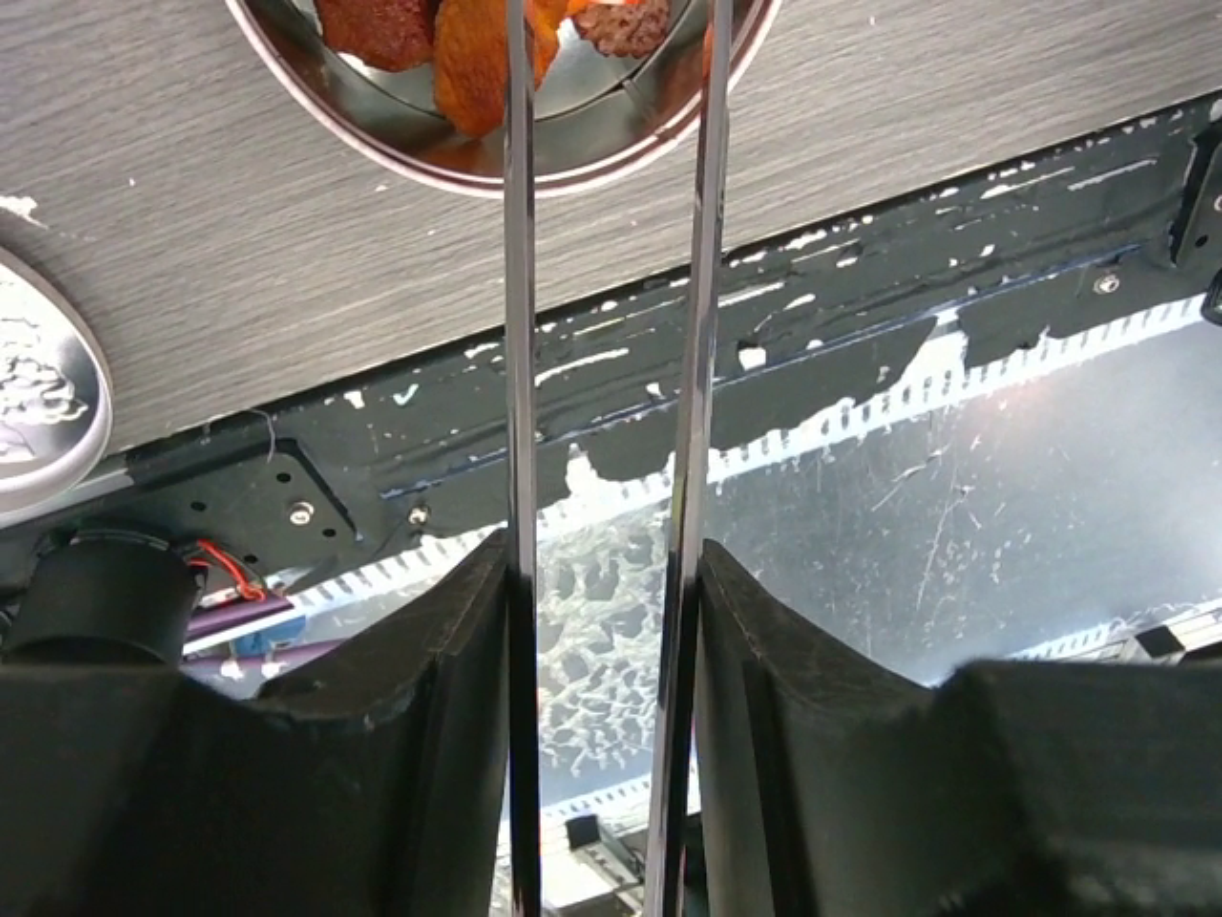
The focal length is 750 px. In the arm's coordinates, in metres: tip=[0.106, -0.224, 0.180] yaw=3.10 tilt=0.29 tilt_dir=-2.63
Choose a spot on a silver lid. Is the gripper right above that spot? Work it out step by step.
Silver lid: pixel (58, 415)
Going straight down, the gripper lands at: (492, 202)
Error right in the image ≈ -0.175 m
Error up in the image ≈ -0.070 m
Image right, in the arm's axes = (cos(yaw), sin(yaw)) = (cos(3.10), sin(3.10)) = (-0.999, 0.042)
Image up, in the arm's axes = (-sin(yaw), cos(yaw)) = (-0.042, -0.999)
Move = error right × image right + error up × image up = -0.175 × (-0.999, 0.042) + (-0.070) × (-0.042, -0.999) = (0.178, 0.063) m
New position = tip + move = (0.106, -0.224) + (0.178, 0.063) = (0.284, -0.161) m
Distance to move = √(0.178² + 0.063²) = 0.189 m
Lined up (within 0.02 m)? 0.189 ≥ 0.02, so no
